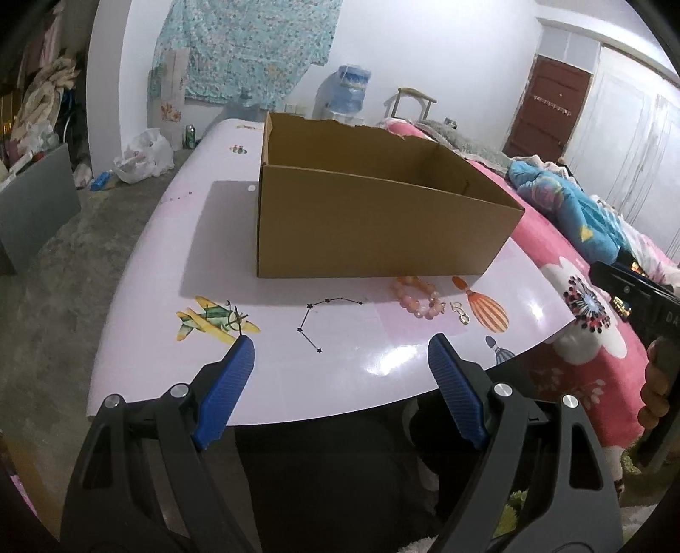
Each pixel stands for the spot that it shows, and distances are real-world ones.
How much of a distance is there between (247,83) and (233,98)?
0.516 ft

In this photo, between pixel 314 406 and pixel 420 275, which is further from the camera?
pixel 420 275

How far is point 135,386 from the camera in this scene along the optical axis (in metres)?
0.128

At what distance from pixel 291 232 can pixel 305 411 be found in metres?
0.136

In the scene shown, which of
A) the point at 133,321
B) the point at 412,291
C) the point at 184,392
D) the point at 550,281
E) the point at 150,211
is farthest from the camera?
the point at 150,211

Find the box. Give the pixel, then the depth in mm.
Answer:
[374, 221], 215 mm

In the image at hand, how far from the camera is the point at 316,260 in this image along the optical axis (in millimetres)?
234

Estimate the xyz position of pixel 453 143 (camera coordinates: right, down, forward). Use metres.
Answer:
(0.389, -0.440, 0.769)

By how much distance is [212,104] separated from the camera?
1.486 metres

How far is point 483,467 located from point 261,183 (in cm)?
18.9

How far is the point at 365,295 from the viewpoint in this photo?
0.250m

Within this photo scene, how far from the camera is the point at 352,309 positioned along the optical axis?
23.5cm

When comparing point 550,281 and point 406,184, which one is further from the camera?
point 550,281

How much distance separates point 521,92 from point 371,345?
360.8cm

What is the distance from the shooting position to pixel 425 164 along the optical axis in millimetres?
421

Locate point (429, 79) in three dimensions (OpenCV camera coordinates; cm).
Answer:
(80.3, -174.6, 181.3)

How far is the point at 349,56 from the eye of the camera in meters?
1.546

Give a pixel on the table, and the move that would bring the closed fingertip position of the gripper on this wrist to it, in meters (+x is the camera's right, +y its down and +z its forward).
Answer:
(340,383), offset (-0.001, 0.049, 0.050)

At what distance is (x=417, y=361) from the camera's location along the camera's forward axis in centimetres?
20.9
